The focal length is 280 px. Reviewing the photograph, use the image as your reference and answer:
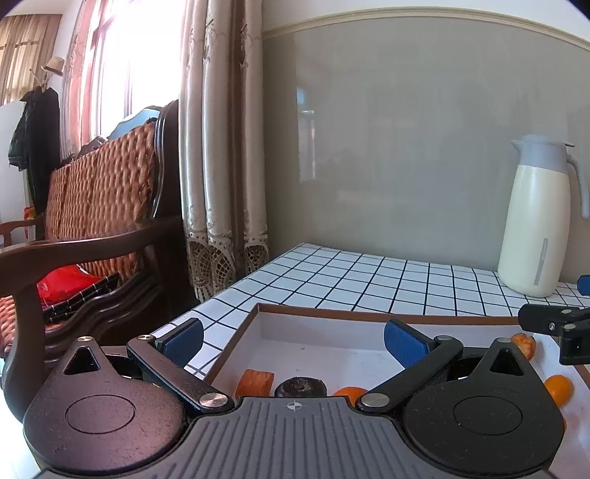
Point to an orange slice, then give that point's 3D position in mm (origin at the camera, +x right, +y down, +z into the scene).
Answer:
(255, 381), at (-31, 99, 196)

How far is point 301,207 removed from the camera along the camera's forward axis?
0.63 metres

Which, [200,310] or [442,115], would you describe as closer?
[200,310]

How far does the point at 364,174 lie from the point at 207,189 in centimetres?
33.3

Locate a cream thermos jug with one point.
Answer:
[536,221]

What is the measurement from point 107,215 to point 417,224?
2.906 ft

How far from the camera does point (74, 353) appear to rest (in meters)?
0.07

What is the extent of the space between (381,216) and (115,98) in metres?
1.48

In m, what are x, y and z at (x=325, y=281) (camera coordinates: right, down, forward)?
(0.049, 0.043, 0.439)

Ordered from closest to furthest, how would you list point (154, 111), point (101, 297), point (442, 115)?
point (442, 115)
point (101, 297)
point (154, 111)

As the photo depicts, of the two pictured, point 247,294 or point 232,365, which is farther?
point 247,294

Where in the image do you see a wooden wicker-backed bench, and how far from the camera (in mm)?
(92,206), 828 mm

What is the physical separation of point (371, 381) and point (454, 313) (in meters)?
0.18

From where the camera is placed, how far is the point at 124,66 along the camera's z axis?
97.3 centimetres

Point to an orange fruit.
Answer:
[350,393]

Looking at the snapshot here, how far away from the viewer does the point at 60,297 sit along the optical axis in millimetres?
542

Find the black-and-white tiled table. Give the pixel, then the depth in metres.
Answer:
[368, 273], 0.467 metres

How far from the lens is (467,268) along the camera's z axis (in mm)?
470

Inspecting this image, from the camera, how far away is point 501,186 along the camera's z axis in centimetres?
41.4

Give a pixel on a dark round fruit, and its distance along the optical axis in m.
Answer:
[300,387], 0.192 m

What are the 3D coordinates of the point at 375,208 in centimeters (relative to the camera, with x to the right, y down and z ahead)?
(16.8, -9.6, 55.5)

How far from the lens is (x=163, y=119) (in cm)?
59.7

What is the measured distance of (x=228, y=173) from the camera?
56.5cm
